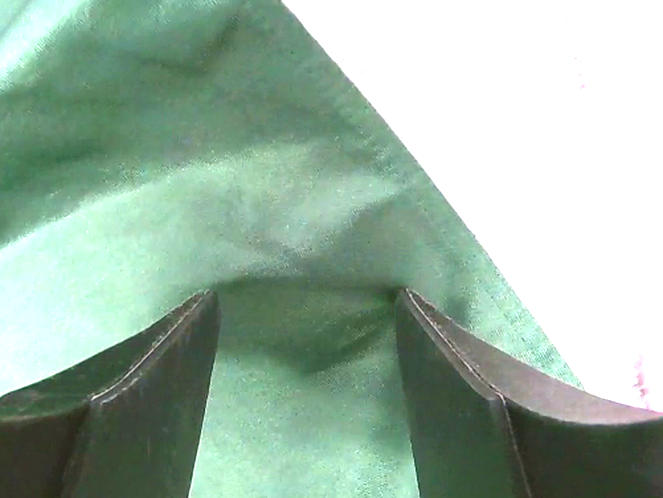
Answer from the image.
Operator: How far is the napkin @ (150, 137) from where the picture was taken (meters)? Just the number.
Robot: 0.148
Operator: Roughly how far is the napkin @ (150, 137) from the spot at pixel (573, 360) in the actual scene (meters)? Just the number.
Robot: 0.140
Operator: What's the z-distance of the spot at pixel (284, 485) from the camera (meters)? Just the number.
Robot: 0.178
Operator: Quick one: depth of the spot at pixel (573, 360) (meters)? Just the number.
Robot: 0.154
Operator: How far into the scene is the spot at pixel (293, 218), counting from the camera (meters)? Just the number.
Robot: 0.149
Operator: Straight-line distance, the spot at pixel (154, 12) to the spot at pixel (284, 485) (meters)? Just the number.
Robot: 0.153
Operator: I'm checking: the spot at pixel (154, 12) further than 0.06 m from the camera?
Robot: Yes.
